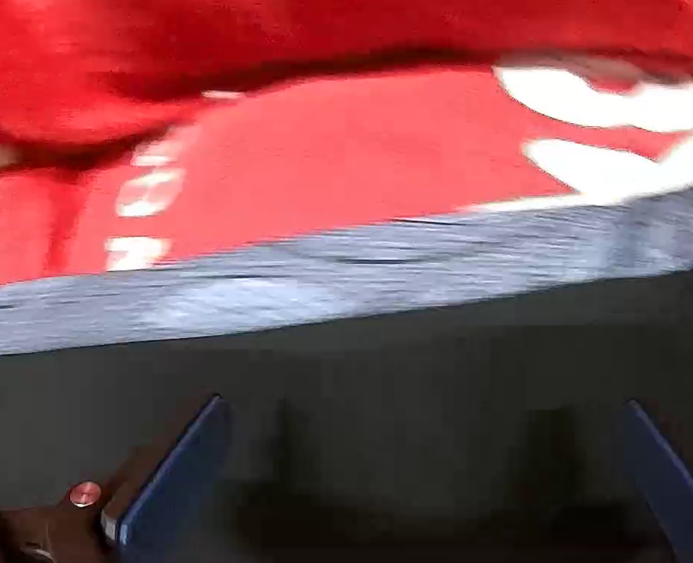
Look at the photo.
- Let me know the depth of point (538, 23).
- 18.0 cm
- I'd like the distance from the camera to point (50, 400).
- 17.1 cm
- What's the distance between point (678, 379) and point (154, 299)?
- 19.5 cm
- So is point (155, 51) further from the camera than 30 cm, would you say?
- Nope
